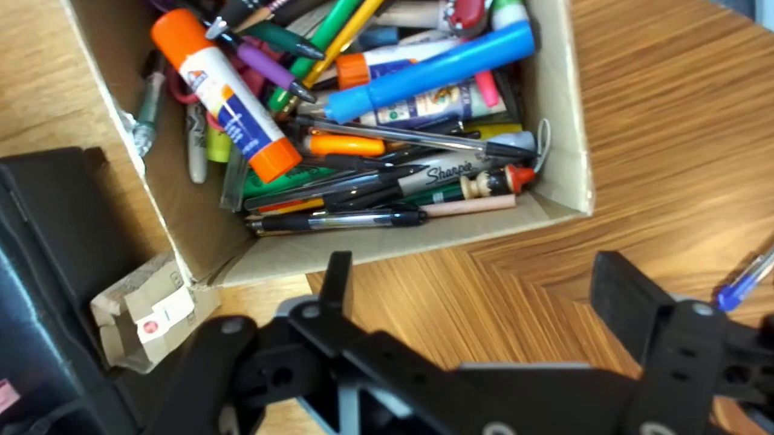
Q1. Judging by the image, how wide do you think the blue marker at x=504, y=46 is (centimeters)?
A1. Roughly 1.6 centimeters

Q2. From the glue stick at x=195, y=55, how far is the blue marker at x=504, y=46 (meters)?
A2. Roughly 0.171 meters

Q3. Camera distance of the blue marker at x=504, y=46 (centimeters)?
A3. Roughly 23.6 centimeters

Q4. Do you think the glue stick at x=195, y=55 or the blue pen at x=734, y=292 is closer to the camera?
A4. The glue stick

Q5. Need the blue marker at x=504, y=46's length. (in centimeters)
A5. Roughly 12.0 centimeters

